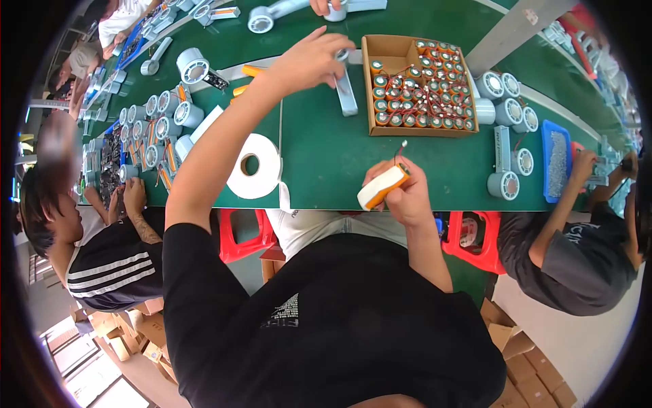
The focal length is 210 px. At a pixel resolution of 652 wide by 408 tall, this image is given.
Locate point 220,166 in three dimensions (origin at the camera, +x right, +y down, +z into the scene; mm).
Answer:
(-155, -56, 256)

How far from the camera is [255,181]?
39.1cm

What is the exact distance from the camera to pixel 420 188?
0.887 feet

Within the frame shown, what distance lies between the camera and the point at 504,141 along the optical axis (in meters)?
0.313

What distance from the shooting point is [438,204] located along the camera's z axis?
388 millimetres

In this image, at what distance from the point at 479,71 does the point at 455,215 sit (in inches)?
32.27

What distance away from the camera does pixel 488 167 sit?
352 mm

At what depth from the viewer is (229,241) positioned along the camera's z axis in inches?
32.09

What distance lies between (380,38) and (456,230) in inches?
37.51

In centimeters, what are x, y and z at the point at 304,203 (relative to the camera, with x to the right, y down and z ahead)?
(-5.4, -0.5, 40.3)

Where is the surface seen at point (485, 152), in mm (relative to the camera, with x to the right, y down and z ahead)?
(320, -114, 344)

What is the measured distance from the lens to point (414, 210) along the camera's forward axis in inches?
10.33

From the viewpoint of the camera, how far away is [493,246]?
2.142 feet

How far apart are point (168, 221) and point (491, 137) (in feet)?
2.004

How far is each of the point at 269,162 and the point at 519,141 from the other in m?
0.505

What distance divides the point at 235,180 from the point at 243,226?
969 mm

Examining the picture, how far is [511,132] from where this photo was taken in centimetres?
33.9
